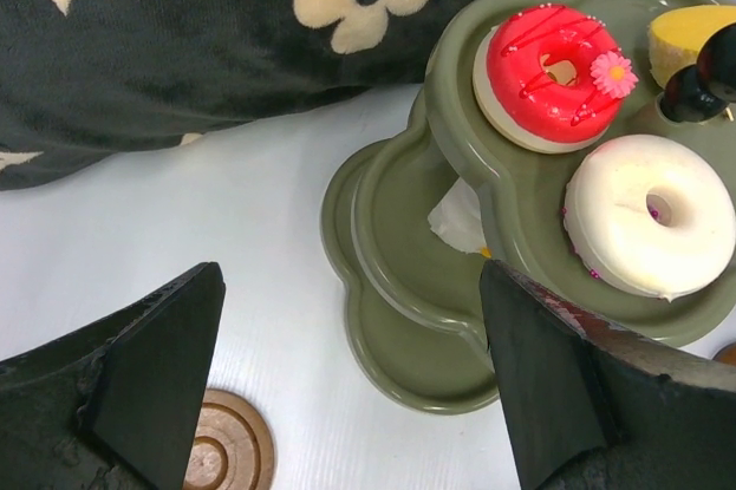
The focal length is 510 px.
Which lateral side of the red donut @ <564, 115>, as seen in the photo, are the fingertips on?
Answer: left
Answer left or right: which side of the hand is the white donut @ <650, 213> on in the photo?
Answer: right
To get the red donut @ <564, 115> onto the white donut @ <650, 213>, is the required image direction down or up?
Answer: down
